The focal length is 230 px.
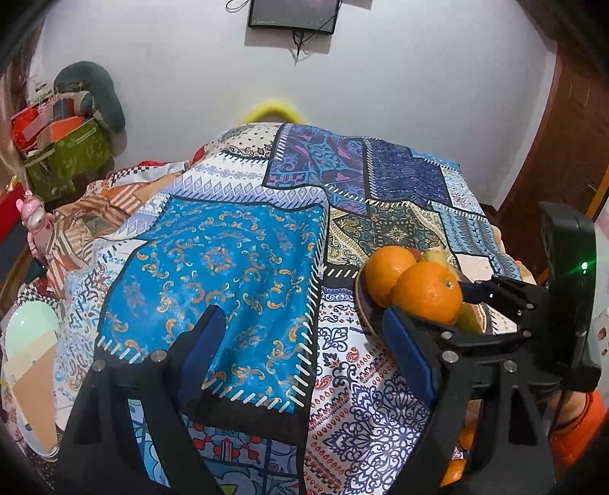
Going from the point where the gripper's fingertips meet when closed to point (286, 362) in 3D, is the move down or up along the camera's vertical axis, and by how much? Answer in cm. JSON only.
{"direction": "down", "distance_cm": 6.8}

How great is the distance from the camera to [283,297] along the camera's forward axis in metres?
0.23

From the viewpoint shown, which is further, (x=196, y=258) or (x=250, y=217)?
(x=250, y=217)

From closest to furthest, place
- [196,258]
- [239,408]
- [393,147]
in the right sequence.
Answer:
[239,408] → [196,258] → [393,147]

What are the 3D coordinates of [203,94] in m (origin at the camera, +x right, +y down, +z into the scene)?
(-0.519, -0.766, 0.925)

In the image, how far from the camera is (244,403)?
0.15 m

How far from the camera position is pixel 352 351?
0.20m

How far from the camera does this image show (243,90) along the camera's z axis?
0.95m

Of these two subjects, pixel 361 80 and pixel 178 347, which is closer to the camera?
pixel 178 347

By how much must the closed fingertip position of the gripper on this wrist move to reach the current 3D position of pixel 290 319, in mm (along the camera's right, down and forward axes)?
(-14, 33, 79)

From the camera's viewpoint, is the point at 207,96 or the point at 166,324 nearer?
the point at 166,324

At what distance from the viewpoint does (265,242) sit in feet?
0.87

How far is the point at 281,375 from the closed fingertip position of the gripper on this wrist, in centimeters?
9.6

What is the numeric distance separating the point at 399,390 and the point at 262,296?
0.539 ft

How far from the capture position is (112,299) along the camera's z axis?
15.7 cm

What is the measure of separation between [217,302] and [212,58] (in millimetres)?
1188

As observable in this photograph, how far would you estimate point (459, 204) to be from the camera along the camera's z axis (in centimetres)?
45.1

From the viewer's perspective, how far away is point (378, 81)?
3.210ft

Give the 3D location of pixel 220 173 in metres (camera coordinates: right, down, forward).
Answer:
(-0.143, -0.122, 0.362)

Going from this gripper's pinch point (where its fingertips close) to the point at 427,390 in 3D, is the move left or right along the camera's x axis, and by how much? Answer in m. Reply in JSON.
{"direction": "right", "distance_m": 0.041}

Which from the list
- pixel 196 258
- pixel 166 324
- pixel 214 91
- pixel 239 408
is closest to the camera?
pixel 239 408

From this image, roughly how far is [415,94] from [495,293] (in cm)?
134.6

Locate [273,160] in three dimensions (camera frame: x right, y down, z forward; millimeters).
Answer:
(-57, -148, 389)

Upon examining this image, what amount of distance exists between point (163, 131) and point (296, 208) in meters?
1.18

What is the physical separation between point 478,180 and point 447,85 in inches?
35.55

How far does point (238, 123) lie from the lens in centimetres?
108.1

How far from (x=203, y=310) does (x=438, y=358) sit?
0.611ft
